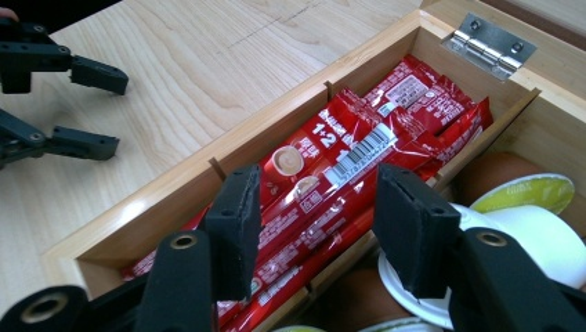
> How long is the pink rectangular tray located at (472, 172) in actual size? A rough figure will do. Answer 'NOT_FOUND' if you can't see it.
NOT_FOUND
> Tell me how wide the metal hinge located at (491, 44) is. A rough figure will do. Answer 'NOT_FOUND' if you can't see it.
2 centimeters
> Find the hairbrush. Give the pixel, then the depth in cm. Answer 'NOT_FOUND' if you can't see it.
NOT_FOUND
